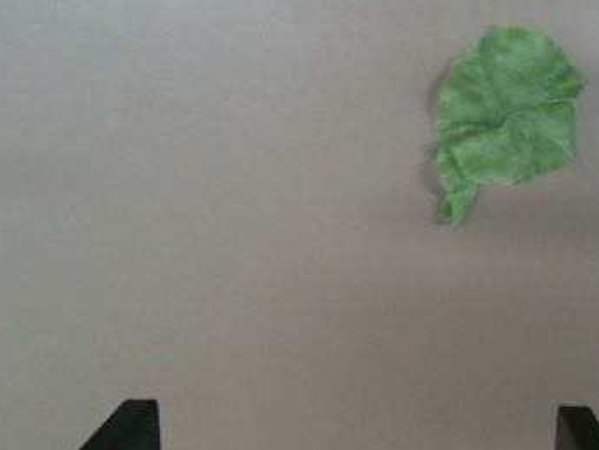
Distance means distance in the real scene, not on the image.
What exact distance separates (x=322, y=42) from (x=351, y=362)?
0.249 metres

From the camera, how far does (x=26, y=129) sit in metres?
0.515

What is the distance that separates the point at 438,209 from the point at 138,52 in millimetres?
244

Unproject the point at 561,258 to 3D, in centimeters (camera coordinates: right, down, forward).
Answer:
(20.2, 2.6, 49.9)

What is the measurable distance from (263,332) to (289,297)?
0.036m

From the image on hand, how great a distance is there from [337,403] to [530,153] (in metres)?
0.252

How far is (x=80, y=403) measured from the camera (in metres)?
0.576

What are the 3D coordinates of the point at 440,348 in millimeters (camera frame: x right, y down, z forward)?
(112, 98, 531)

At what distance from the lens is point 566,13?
0.447 metres

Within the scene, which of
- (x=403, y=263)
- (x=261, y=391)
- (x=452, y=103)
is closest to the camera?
(x=452, y=103)

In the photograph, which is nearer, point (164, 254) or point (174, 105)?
point (174, 105)

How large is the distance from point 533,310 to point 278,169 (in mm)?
226

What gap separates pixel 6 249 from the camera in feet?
1.783

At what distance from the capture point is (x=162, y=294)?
1.776 ft

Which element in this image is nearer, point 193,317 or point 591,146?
point 591,146

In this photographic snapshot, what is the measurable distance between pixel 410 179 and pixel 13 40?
0.297 m

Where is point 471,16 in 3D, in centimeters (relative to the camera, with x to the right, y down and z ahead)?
(12.1, -14.7, 45.6)

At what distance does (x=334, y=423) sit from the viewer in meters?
0.559

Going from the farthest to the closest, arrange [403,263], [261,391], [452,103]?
[261,391] → [403,263] → [452,103]

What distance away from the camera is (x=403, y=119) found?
0.482 metres

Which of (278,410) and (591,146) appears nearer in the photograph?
(591,146)

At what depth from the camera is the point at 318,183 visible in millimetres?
503

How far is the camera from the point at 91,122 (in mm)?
508
